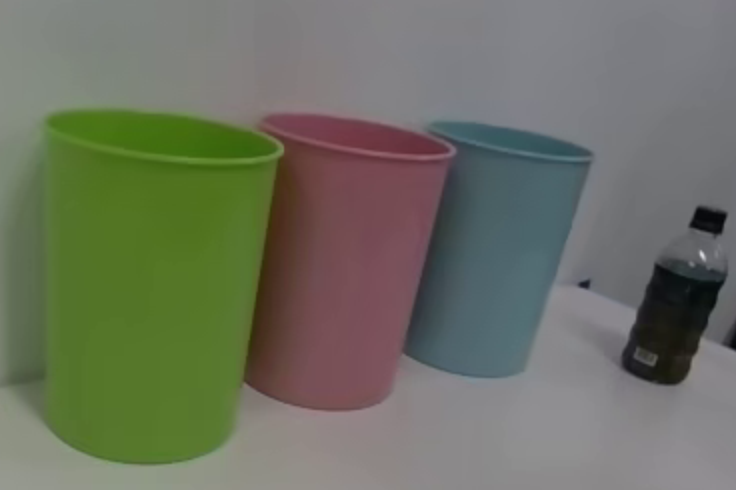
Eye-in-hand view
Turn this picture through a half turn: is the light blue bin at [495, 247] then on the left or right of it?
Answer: left
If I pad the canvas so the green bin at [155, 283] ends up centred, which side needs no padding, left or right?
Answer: right
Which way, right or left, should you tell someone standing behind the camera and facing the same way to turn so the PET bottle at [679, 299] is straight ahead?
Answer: right
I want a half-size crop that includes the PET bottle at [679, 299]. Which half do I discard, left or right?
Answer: left
